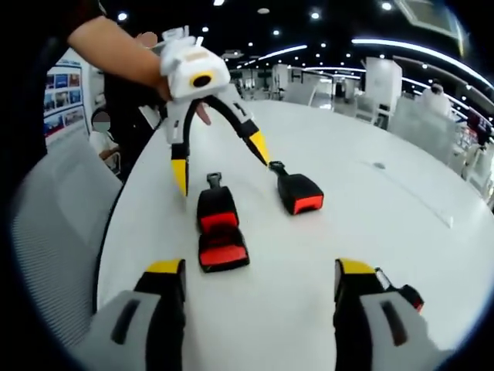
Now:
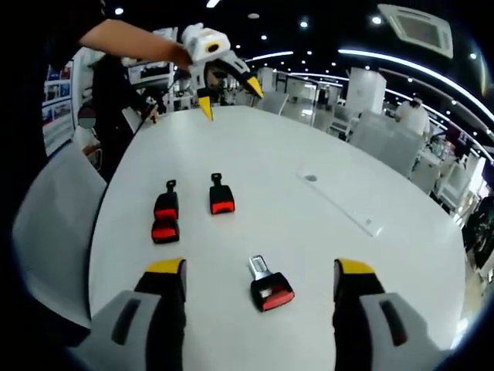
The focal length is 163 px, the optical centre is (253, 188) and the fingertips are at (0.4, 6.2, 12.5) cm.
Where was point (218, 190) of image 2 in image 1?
[295, 182]
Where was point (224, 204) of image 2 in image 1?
[310, 199]
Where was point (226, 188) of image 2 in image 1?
[303, 178]
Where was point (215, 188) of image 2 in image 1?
[287, 178]
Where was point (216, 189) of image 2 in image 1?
[291, 181]
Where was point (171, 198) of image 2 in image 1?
[222, 194]
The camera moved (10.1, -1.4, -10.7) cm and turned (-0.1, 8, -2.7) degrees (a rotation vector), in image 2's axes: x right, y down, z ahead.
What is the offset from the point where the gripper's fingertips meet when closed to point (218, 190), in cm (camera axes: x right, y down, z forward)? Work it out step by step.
Same point in image 1: (295, 182)
Lens distortion: small
Corrected for the turn = (295, 182) rotated by (0.1, -8, 2.7) degrees = (272, 183)
Shift in x = 272 - 218 = 54 px
Pixels from centre = 272 - 253 = 19 px
Depth = (focal length * move right - pixels from centre * move ahead) / shift = (163 * 10.1 - 19 * (-10.7)) / 54 = (1646.3 - (-203.3)) / 54 = 1849.6 / 54 = 34.3 cm
Right of the camera = (x - centre x) * depth / focal length = (218 - 253) * 34.3 / 163 = -7.4 cm
Down from the camera = (y - centre y) * depth / focal length = (190 - 188) * 34.3 / 163 = 0.4 cm
Offset = (right, down, depth) - fingertips = (-7.4, 0.4, 34.3) - (0.4, 6.2, 12.5) = (-7.8, -5.8, 21.8) cm
Between the fingers? no
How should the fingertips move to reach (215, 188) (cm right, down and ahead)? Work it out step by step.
Same point in image 1: (287, 178)
Lens distortion: small
Corrected for the turn = (287, 178) rotated by (0.1, -8, 2.7) degrees = (264, 179)
Shift in x = 264 - 215 = 49 px
Pixels from centre = 264 - 253 = 11 px
Depth = (focal length * move right - pixels from centre * move ahead) / shift = (163 * 10.1 - 11 * (-10.7)) / 49 = (1646.3 - (-117.7)) / 49 = 1764 / 49 = 36.0 cm
Right of the camera = (x - centre x) * depth / focal length = (215 - 253) * 36.0 / 163 = -8.4 cm
Down from the camera = (y - centre y) * depth / focal length = (188 - 188) * 36.0 / 163 = 0.0 cm
Offset = (right, down, depth) - fingertips = (-8.4, 0.0, 36.0) - (0.4, 6.2, 12.5) = (-8.8, -6.2, 23.5) cm
Between the fingers? no
